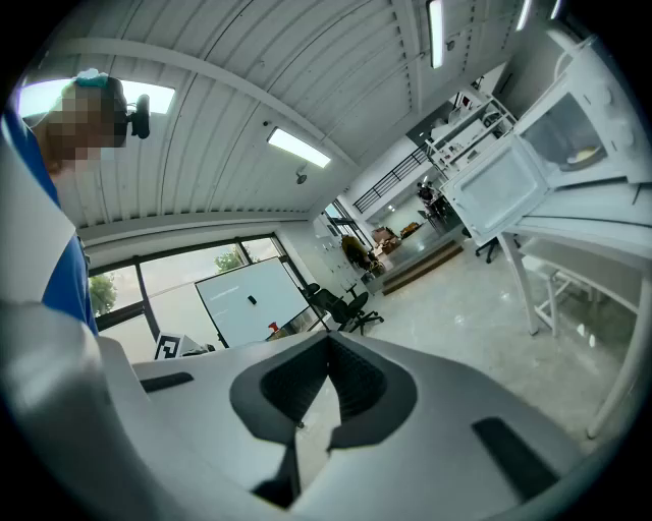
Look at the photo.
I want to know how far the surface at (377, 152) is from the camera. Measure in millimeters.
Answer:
3036 millimeters
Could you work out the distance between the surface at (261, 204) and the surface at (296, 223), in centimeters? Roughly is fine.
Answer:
112 centimeters
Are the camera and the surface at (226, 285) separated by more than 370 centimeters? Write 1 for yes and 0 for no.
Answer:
0
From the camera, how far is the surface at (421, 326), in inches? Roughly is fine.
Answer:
56 inches
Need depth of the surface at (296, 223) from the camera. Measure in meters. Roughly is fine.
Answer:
3.81 meters
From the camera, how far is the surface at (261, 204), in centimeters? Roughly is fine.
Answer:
286 centimeters
